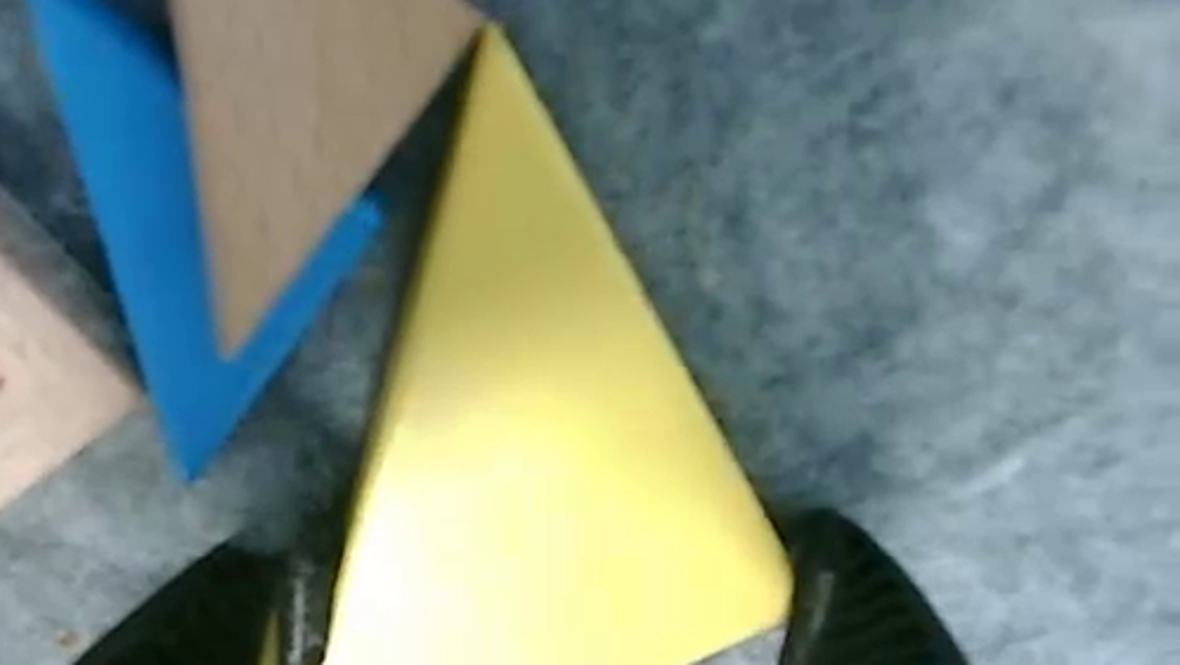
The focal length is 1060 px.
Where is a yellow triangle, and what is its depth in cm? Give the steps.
Location: (561, 540)
Opposite edges: (376, 434), (774, 537)
Apparent size = sqrt((774 - 376)^2 + (537 - 434)^2) = 411 px
Physical size ≈ 4.2 cm
Distance from the camera = focal length * physical size / apparent size = 1060 * 4.2 / 411 = 10.8 cm
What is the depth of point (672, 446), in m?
0.103
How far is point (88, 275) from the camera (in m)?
0.105
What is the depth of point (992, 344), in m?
0.107
